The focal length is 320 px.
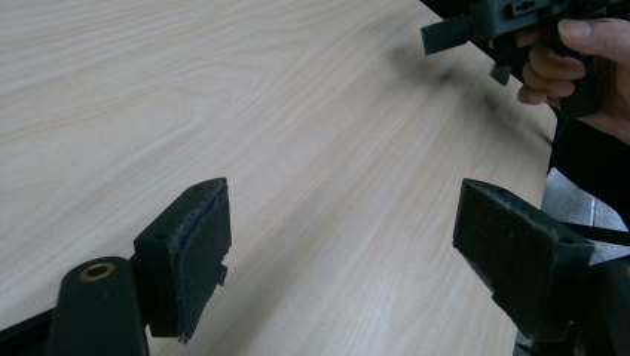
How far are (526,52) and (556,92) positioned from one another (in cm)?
4.3

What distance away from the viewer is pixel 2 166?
0.14 m

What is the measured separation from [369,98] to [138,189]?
174mm

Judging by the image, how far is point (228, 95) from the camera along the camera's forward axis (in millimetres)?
203

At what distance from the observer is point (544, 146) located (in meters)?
0.32

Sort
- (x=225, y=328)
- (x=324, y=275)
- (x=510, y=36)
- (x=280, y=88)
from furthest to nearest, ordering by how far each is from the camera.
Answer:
(x=510, y=36)
(x=280, y=88)
(x=324, y=275)
(x=225, y=328)

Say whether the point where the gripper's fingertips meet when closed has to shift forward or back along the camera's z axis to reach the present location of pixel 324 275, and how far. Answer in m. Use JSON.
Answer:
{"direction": "forward", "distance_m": 0.054}

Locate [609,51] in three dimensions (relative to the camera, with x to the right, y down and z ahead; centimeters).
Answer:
(19.0, -8.2, 20.7)

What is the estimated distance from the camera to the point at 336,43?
0.900 feet

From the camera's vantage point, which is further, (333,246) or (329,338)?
(333,246)

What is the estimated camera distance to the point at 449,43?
0.889 feet

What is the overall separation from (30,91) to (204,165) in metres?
0.09

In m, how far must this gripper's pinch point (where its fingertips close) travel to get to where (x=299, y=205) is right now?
0.07

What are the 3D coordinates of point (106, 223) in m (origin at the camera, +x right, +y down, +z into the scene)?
(-0.092, 0.020, 0.142)

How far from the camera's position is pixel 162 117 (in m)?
0.18

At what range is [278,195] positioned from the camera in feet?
0.59

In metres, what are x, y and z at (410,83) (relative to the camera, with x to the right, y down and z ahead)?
(0.084, -0.084, 0.285)

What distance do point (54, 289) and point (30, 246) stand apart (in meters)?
0.02

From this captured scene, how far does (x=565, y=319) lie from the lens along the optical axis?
2.60 inches

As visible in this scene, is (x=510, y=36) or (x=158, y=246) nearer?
(x=158, y=246)

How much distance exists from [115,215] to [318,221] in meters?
0.10

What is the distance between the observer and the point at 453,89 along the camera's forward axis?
0.31m

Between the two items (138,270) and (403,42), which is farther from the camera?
(403,42)

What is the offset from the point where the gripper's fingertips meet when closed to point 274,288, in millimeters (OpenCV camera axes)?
(-29, 46, 41)

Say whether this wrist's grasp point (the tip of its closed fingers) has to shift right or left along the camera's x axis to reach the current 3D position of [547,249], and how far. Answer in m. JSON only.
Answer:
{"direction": "right", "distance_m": 0.038}

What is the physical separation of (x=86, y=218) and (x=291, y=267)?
9.5 cm

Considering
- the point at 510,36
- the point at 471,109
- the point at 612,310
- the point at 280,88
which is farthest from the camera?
the point at 471,109
